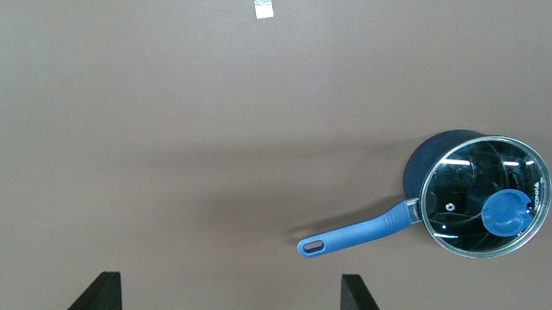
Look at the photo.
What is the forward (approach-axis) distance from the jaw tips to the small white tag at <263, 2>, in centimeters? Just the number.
38.6
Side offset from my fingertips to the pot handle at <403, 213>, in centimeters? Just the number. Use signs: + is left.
-20.9
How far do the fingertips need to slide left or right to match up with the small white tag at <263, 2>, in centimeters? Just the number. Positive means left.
-2.0
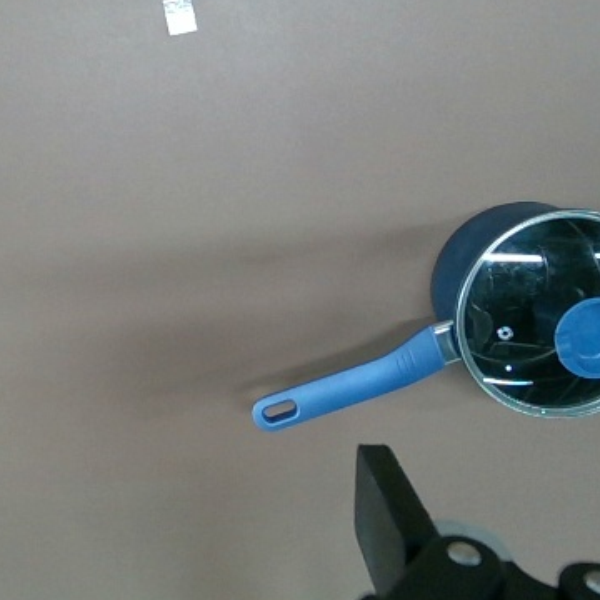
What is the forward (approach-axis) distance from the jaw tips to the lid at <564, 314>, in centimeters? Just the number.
32.5
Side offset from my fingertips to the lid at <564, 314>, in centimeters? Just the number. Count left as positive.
-28.2
